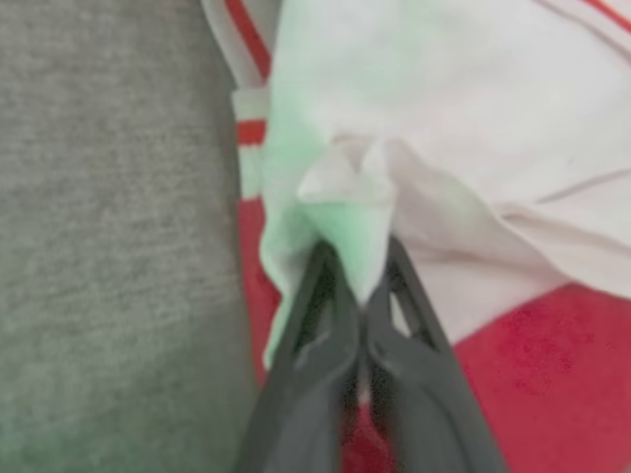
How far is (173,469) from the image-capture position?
0.09 meters

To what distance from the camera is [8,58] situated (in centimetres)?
9.3

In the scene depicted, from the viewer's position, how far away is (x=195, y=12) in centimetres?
10.9

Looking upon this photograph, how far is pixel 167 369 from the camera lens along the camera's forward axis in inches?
3.78

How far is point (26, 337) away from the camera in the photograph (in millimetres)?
88

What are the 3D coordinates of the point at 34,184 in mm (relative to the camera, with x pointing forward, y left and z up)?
(91, 38, 7)

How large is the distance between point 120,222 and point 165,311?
0.57 inches

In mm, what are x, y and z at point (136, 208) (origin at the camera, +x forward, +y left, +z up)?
(97, 26, 5)

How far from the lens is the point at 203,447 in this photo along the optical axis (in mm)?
97

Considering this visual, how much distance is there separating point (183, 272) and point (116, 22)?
0.135ft

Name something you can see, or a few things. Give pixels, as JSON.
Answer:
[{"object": "garment", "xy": [576, 33]}]

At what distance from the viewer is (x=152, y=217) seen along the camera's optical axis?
98mm

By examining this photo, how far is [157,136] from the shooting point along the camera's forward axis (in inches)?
3.98

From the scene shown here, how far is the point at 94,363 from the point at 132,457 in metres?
0.01
